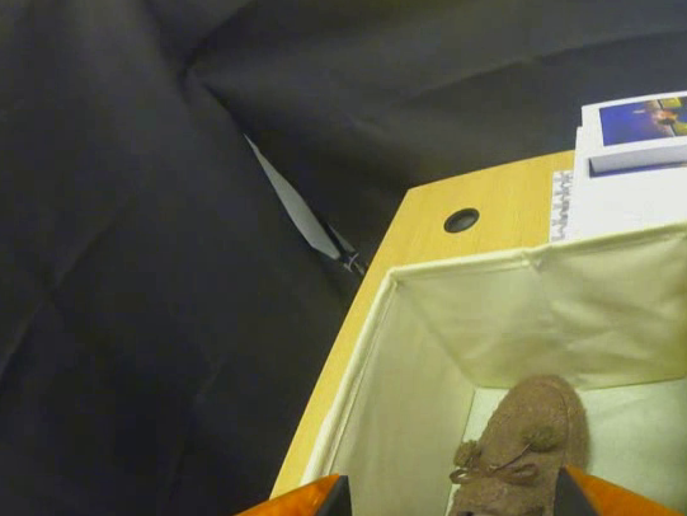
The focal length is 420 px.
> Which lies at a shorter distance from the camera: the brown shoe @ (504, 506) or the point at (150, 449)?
The brown shoe @ (504, 506).
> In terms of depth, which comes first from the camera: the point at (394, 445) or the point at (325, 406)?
The point at (394, 445).
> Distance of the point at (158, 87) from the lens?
Approximately 71.3 cm.
